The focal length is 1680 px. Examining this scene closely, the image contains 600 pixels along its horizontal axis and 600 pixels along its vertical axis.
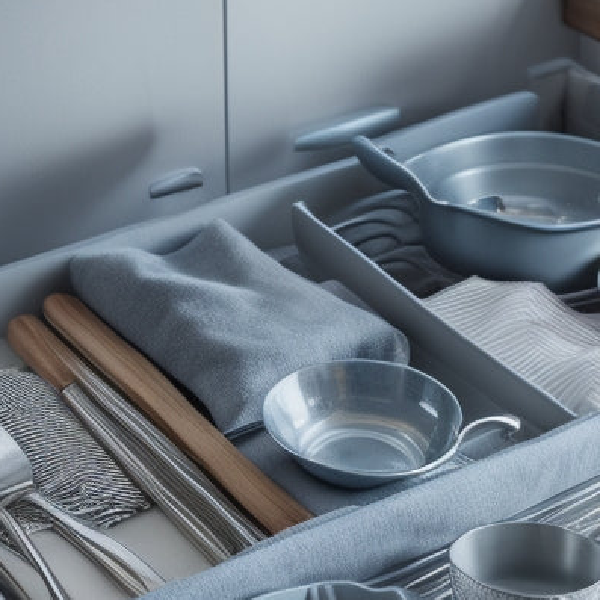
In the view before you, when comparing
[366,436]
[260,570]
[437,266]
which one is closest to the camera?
[260,570]

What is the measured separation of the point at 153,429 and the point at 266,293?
0.16 m

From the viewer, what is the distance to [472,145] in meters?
1.55

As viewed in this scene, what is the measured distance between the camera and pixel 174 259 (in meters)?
1.40

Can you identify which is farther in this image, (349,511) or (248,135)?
(248,135)

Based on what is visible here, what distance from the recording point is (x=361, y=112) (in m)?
1.60

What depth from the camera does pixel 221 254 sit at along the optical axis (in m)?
1.38

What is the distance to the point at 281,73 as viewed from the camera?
155 cm

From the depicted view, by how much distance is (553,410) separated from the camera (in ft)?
3.96

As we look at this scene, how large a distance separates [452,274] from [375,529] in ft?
1.41

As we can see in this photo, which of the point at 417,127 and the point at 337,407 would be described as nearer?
the point at 337,407

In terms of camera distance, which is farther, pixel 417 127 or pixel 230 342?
pixel 417 127

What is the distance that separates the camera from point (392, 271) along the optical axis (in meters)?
1.48

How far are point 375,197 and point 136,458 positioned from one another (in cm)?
41

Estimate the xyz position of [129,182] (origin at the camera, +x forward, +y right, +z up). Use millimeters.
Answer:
(1494, -150, 103)

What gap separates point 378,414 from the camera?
4.12ft

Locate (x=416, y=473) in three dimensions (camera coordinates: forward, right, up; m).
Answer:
(1.15, 0.08, -0.12)

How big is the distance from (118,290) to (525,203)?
42 cm

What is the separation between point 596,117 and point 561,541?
68cm

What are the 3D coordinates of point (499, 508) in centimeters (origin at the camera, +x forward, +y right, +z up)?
(114, 14, -14)

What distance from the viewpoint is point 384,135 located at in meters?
1.60

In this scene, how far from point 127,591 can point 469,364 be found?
13.2 inches

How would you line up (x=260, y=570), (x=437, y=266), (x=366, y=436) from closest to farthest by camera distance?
(x=260, y=570) < (x=366, y=436) < (x=437, y=266)
